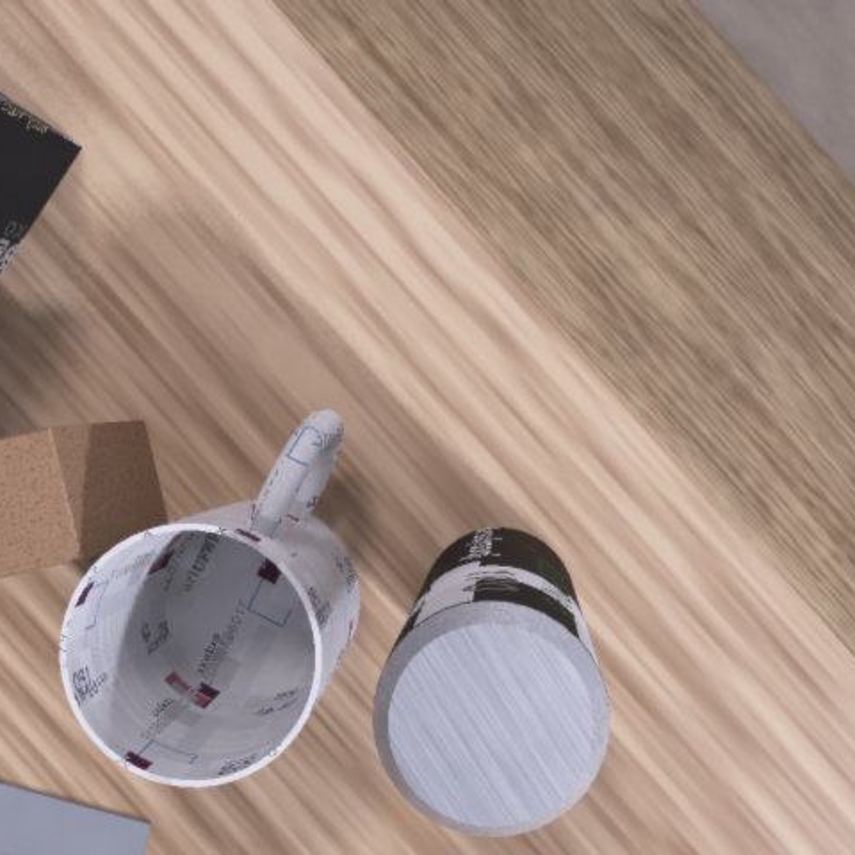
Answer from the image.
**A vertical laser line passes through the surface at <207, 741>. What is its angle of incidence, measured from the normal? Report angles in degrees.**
89 deg

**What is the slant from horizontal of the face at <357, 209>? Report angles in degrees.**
0 deg

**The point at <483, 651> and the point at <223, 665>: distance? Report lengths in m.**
0.166 m

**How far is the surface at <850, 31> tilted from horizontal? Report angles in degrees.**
90 deg

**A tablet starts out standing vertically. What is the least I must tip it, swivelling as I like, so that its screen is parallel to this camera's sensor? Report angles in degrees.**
85 deg

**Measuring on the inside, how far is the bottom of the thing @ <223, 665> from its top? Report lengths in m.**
0.074 m

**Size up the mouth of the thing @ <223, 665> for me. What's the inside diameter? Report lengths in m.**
0.070 m

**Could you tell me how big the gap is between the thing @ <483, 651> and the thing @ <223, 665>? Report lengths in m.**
0.021 m

